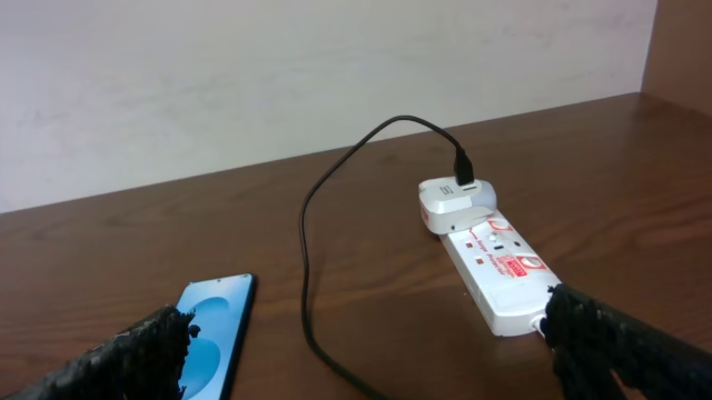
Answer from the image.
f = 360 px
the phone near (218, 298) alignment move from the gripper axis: 12.6 centimeters left and 15.2 centimeters down
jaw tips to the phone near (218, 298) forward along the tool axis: 19.2 centimeters
